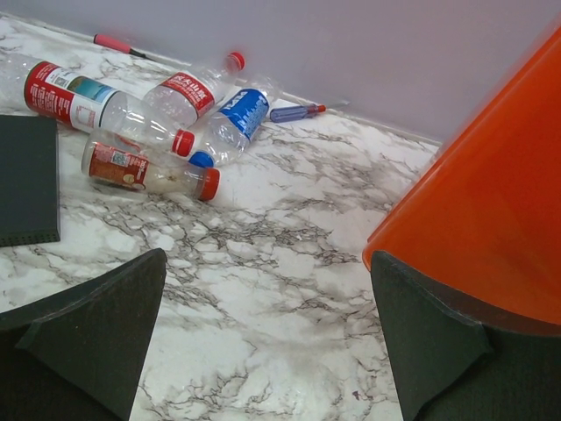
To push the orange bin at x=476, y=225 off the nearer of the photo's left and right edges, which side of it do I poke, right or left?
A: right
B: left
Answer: B
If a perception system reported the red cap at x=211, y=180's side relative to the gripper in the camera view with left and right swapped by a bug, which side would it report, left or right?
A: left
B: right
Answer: B
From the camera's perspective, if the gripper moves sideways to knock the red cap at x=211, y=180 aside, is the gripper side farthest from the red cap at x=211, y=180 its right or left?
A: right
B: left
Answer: A
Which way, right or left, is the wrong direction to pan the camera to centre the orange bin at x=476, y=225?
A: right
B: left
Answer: B
